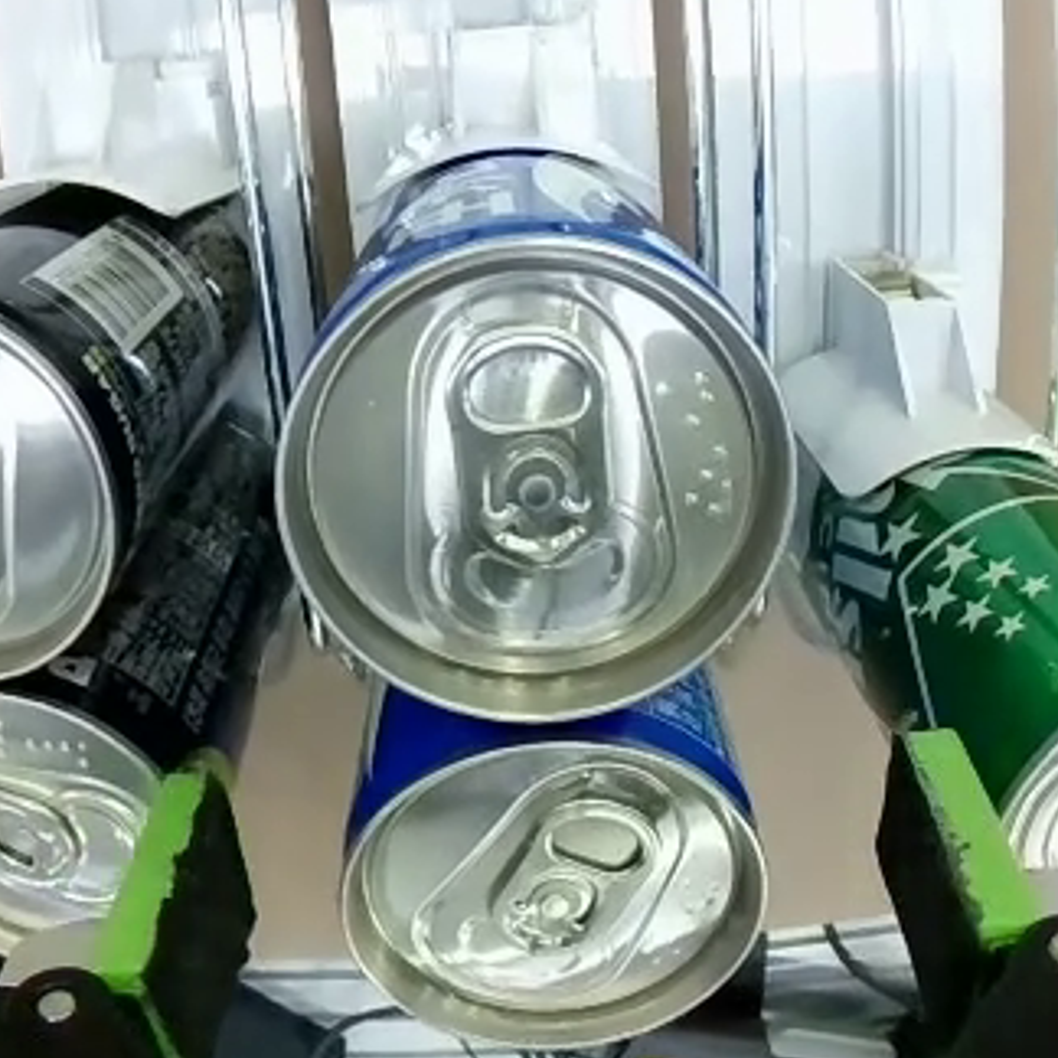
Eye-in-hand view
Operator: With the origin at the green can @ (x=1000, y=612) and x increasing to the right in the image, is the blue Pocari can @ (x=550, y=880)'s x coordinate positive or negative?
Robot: negative
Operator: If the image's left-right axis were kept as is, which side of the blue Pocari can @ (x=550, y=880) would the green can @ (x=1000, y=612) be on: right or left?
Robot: right
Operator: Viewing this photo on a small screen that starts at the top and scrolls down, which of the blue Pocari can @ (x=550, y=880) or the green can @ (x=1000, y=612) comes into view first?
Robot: the green can
